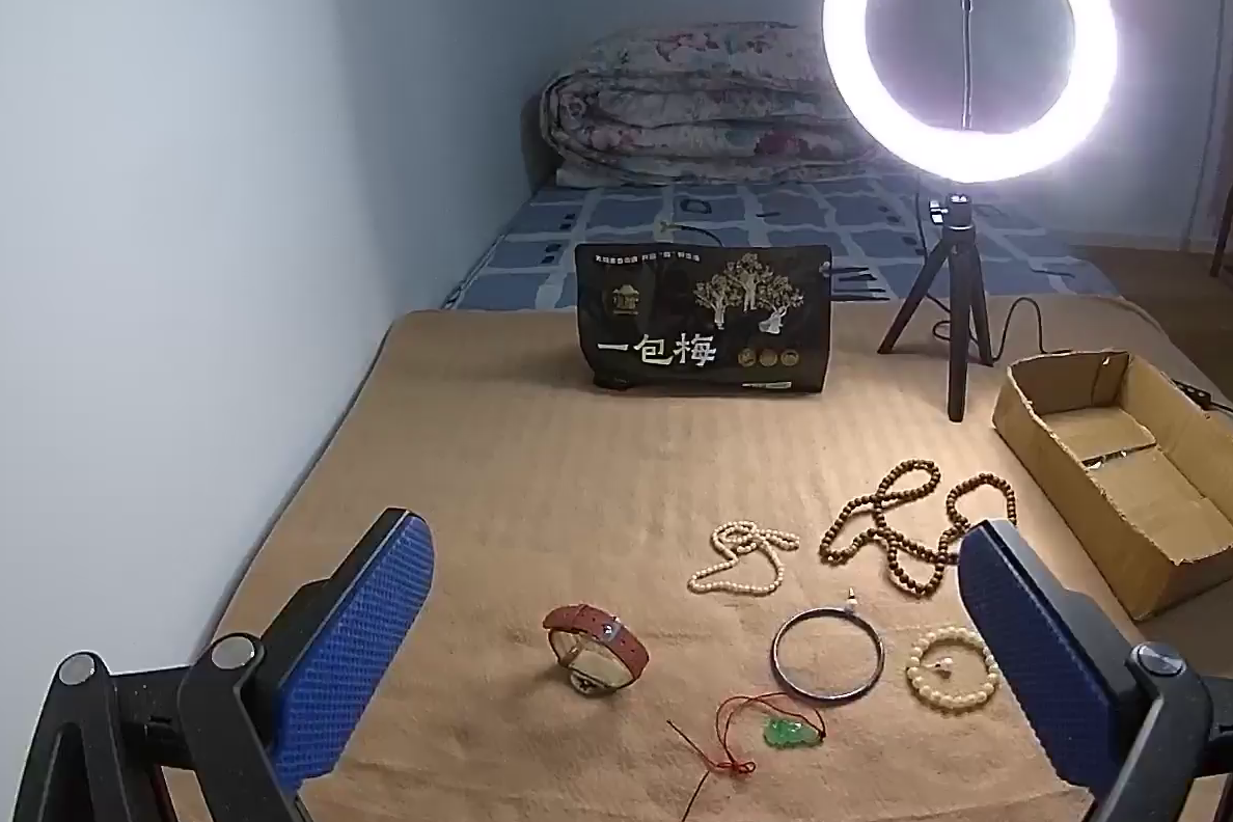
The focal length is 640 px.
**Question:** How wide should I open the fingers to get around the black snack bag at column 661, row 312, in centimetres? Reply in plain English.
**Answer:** Measured across, the black snack bag at column 661, row 312 comes to 13.0 centimetres.

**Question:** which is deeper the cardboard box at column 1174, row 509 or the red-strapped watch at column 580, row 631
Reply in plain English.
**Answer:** Of the cardboard box at column 1174, row 509 and the red-strapped watch at column 580, row 631, the more remote from the camera is the cardboard box.

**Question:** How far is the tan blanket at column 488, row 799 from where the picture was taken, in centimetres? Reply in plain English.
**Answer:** The tan blanket at column 488, row 799 lies at roughly 27.0 centimetres from the camera.

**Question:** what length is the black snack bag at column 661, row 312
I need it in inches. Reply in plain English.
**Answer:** At full length, the black snack bag at column 661, row 312 measures close to 9.3 inches.

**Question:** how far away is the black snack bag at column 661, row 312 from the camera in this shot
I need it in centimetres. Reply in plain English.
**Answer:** The black snack bag at column 661, row 312 is at a depth of 59.6 centimetres.

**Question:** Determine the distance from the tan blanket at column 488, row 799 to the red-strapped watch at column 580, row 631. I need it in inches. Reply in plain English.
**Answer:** The distance separating the tan blanket at column 488, row 799 and the red-strapped watch at column 580, row 631 is roughly 4.6 inches.

